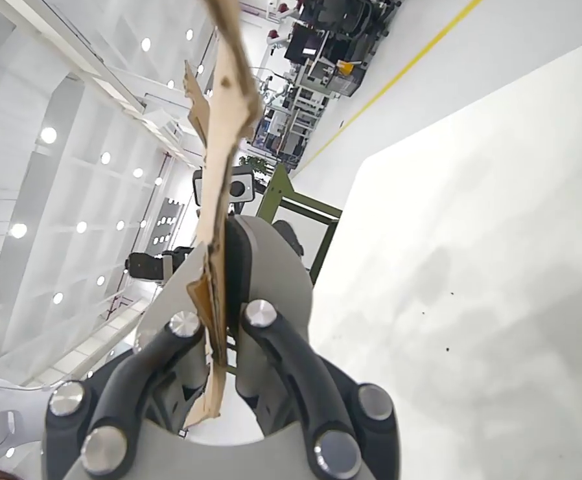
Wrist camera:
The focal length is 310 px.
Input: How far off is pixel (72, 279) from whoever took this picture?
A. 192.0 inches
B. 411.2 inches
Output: A.
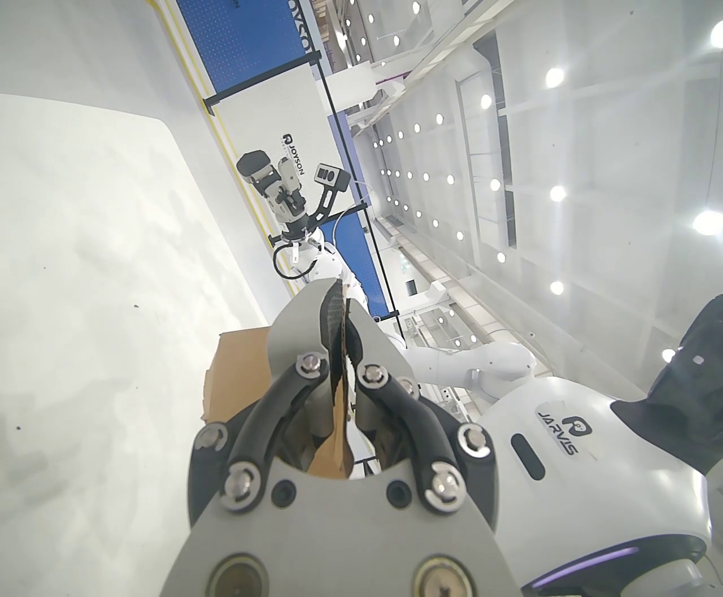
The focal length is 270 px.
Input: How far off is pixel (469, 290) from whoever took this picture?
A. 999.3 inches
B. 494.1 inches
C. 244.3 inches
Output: C.
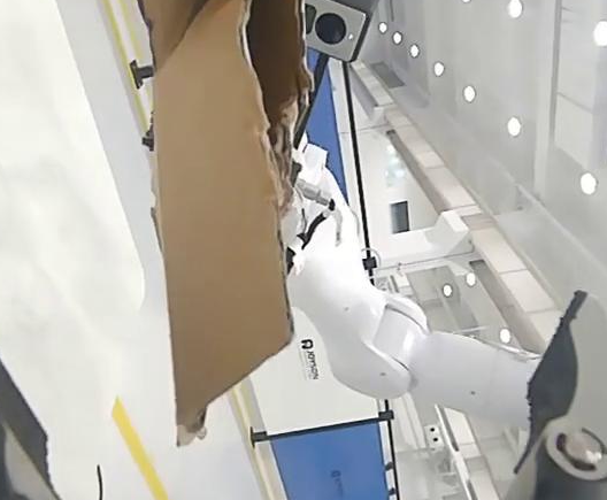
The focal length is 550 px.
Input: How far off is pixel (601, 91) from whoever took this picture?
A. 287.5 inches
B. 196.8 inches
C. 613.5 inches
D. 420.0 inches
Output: B.
